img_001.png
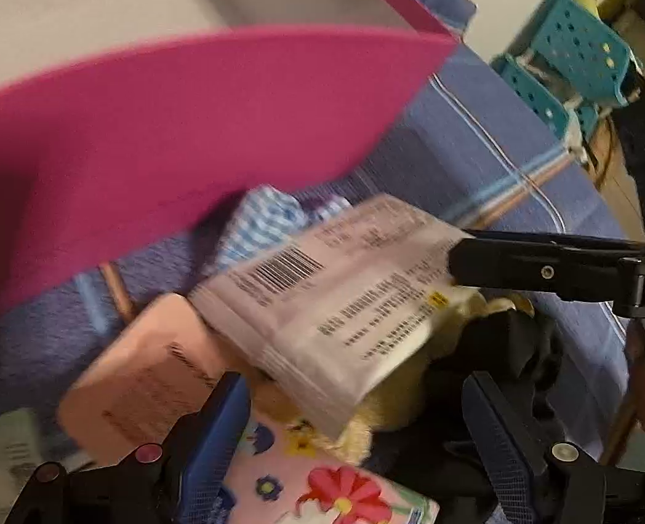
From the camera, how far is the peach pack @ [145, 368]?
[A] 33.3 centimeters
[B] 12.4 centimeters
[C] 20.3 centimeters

[B] 12.4 centimeters

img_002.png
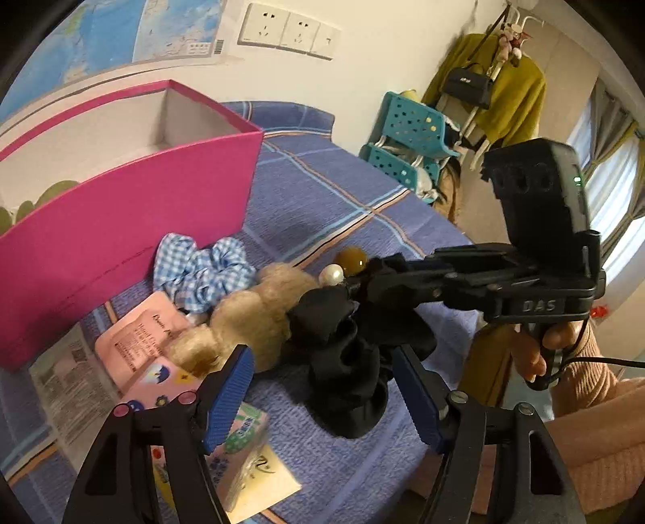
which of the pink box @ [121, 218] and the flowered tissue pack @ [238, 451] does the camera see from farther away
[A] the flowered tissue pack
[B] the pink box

[B] the pink box

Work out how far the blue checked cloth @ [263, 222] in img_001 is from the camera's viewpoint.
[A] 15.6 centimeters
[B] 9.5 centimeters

[A] 15.6 centimeters

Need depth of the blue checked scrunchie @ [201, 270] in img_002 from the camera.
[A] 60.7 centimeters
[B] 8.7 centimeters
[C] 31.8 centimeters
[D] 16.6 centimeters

[D] 16.6 centimeters

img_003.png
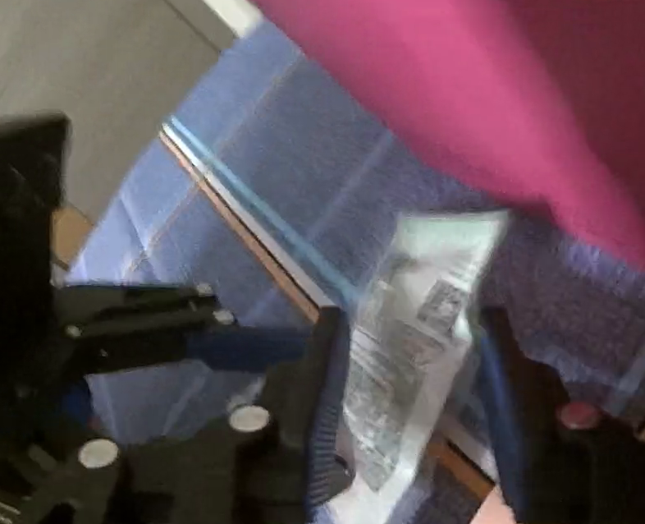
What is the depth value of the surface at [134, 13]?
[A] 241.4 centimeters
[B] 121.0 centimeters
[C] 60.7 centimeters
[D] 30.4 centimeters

[B] 121.0 centimeters

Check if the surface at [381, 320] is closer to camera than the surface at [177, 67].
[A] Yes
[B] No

[A] Yes

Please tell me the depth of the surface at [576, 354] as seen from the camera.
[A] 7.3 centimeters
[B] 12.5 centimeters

[B] 12.5 centimeters

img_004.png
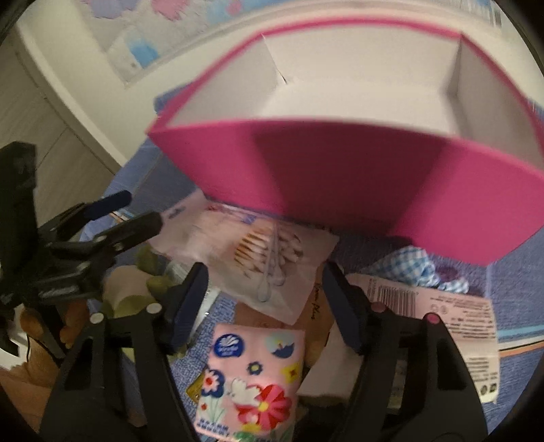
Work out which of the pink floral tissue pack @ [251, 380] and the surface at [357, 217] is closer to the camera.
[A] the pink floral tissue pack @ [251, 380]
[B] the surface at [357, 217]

[A] the pink floral tissue pack @ [251, 380]

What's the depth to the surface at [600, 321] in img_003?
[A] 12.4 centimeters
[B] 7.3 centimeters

[A] 12.4 centimeters

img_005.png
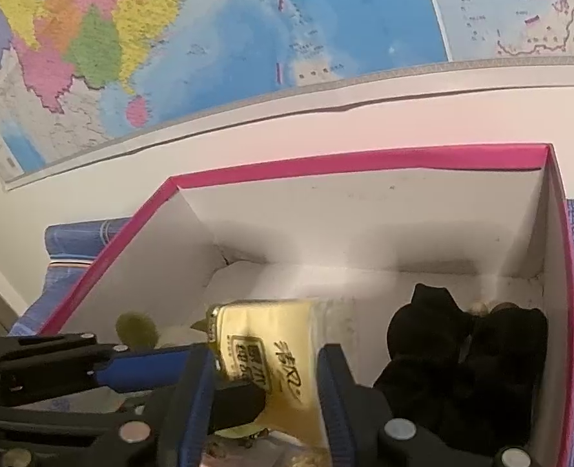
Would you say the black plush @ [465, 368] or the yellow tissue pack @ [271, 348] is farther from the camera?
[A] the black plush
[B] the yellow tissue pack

[A] the black plush

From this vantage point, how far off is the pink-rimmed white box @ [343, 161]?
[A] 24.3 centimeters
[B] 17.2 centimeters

[A] 24.3 centimeters

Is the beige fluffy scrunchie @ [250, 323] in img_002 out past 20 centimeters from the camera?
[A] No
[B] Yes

[A] No

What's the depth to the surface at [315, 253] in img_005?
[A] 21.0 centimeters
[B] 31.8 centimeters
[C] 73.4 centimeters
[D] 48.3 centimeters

[B] 31.8 centimeters

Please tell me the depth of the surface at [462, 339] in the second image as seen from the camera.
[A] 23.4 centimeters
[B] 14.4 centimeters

[A] 23.4 centimeters

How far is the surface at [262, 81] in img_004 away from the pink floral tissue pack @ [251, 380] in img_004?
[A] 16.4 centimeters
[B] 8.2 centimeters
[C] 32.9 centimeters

[C] 32.9 centimeters

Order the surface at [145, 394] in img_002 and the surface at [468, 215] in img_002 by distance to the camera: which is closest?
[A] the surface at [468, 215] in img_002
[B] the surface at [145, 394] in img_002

[B] the surface at [145, 394] in img_002

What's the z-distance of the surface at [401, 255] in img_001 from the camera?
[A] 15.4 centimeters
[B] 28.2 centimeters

[A] 15.4 centimeters

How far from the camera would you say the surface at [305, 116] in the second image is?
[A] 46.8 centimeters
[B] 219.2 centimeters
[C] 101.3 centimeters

[A] 46.8 centimeters

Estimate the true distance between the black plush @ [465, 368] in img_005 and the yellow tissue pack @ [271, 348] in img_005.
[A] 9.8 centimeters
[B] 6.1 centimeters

[A] 9.8 centimeters

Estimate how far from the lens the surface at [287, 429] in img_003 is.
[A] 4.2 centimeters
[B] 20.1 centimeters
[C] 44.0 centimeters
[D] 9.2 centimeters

[D] 9.2 centimeters

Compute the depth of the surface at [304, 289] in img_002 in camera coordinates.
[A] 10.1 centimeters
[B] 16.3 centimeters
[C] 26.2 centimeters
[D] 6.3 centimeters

[B] 16.3 centimeters

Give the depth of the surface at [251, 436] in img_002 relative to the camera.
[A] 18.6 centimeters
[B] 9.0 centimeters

[B] 9.0 centimeters

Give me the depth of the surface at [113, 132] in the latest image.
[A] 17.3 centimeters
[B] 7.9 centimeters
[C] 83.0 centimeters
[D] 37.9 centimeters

[D] 37.9 centimeters

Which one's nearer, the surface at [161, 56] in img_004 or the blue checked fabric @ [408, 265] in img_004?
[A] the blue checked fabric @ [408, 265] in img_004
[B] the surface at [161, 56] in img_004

[A] the blue checked fabric @ [408, 265] in img_004

